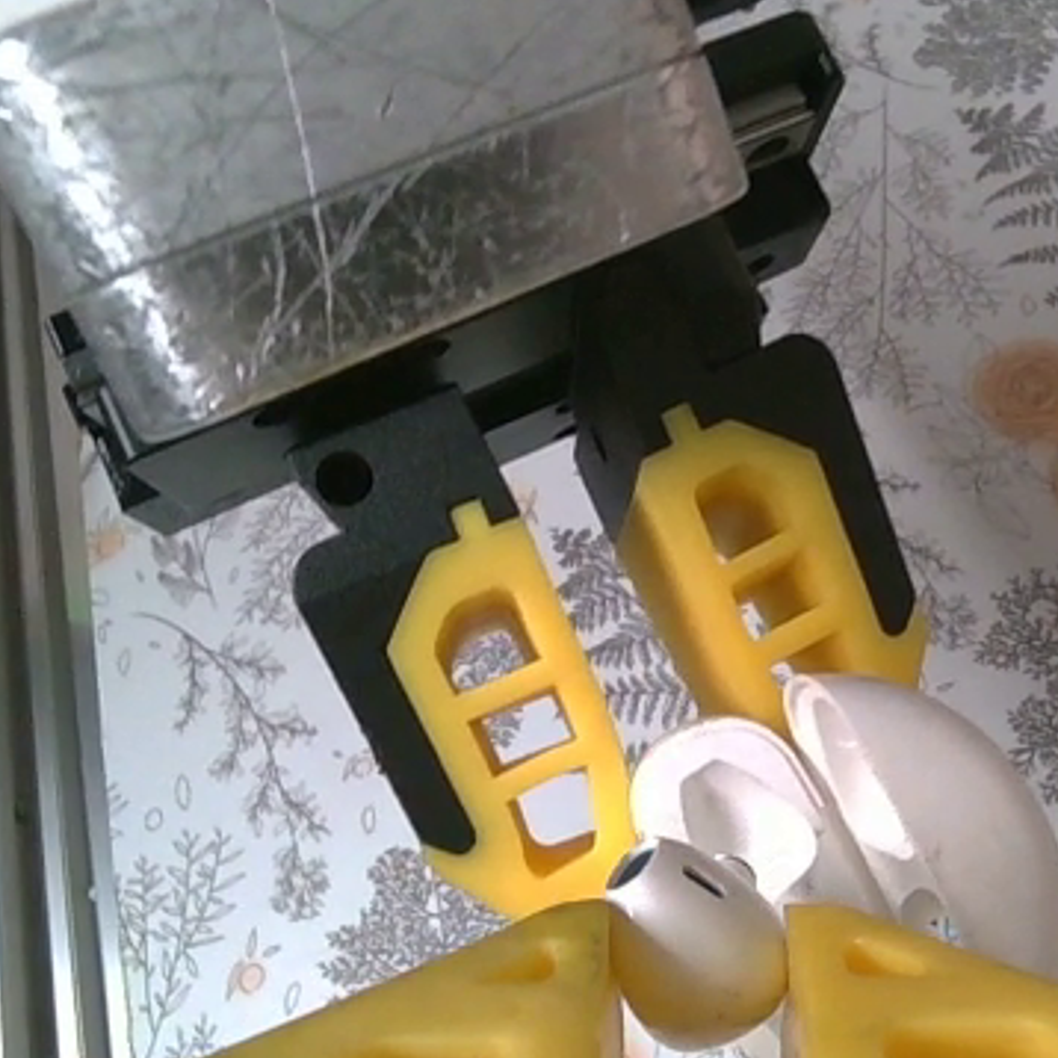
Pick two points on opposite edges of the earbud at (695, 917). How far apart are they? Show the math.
True span ~ 1.5 cm
Edges: (690, 846), (706, 1044)
Span in the image = sqrt((706 - 690)**2 + (1044 - 846)**2) = 199 px
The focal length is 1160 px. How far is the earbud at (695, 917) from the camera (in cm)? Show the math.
Distance from the camera = focal length * true span / span in the image = 1160 * 1.5 / 199 = 8.7 cm
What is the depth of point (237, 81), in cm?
6.2
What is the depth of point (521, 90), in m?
0.07
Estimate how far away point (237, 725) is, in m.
0.36
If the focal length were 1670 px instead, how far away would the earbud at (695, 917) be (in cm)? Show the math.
Distance from the camera = focal length * true span / span in the image = 1670 * 1.5 / 199 = 12.6 cm
